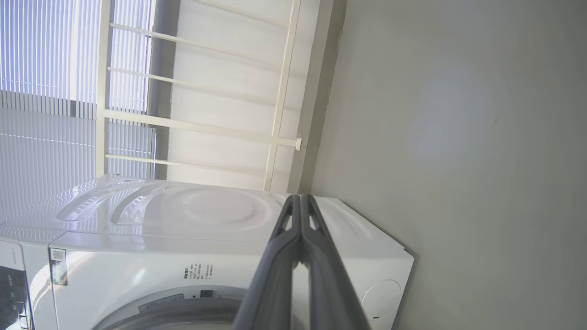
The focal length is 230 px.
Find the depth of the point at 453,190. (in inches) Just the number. 16.5
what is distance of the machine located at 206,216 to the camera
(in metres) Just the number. 0.488
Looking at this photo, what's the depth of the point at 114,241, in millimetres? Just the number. 355
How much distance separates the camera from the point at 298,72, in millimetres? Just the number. 1161
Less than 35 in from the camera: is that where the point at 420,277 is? Yes.
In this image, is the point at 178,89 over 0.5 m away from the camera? Yes.
